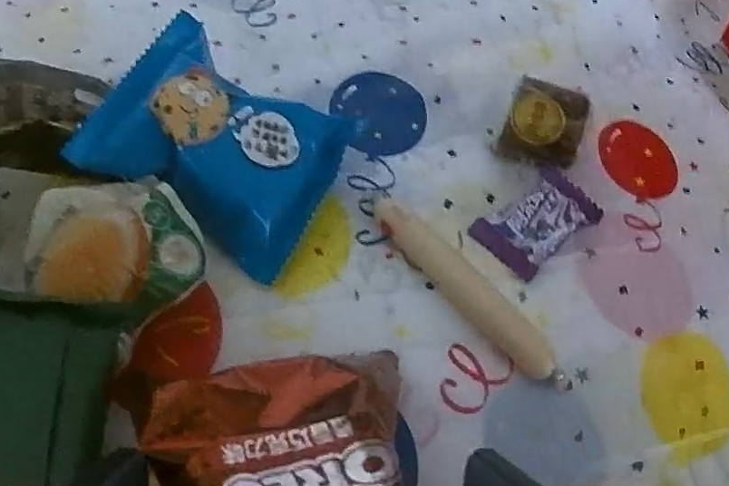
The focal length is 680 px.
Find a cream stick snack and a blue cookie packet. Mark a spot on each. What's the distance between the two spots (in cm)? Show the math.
Cream stick snack: pixel (470, 293), depth ≈ 21.1 cm
Blue cookie packet: pixel (224, 157), depth ≈ 20.9 cm
Difference across the image ≈ 8.9 cm
Depth difference = 21.1 − 20.9 = 0.2 cm
Straight-line distance = √(difference across the image² + depth difference²) = √(8.9² + 0.2²) = 8.9 cm
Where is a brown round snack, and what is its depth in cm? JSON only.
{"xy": [541, 121], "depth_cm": 22.4}
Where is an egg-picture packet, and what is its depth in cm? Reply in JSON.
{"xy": [90, 247], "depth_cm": 18.9}
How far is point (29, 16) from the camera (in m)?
0.29
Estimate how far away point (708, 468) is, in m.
0.18
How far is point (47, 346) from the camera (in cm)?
17.1
